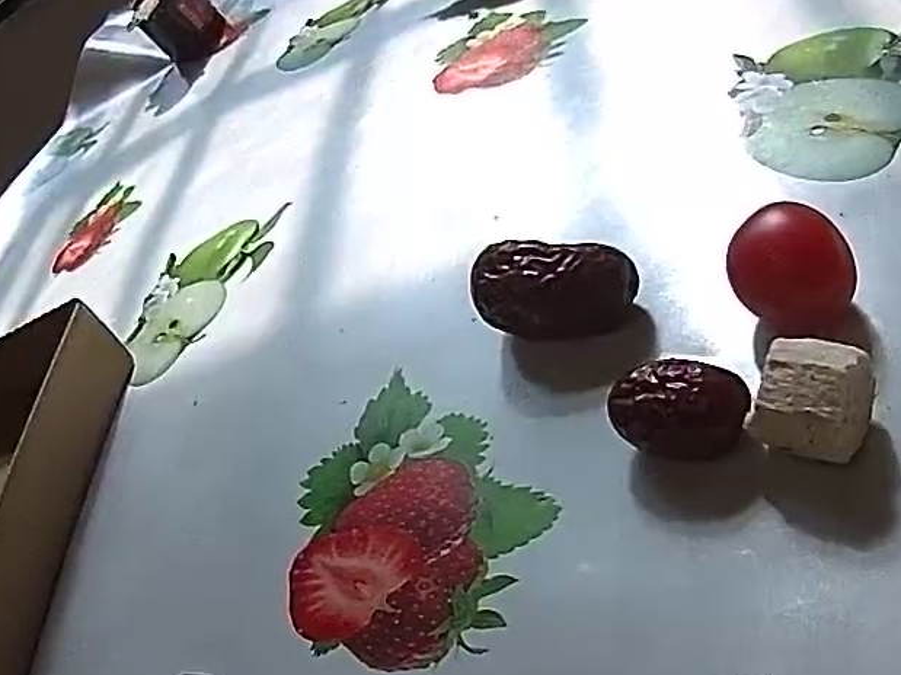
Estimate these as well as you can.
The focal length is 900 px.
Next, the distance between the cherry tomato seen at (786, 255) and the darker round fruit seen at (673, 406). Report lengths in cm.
Best guess: 4.5 centimetres.
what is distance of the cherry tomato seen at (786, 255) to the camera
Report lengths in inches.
I'd estimate 7.5 inches.
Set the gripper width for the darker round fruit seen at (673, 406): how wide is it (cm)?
Maybe 2.1 centimetres.
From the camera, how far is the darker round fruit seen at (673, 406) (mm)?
Close to 188 millimetres.
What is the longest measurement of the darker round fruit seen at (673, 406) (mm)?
I'd say 31 millimetres.
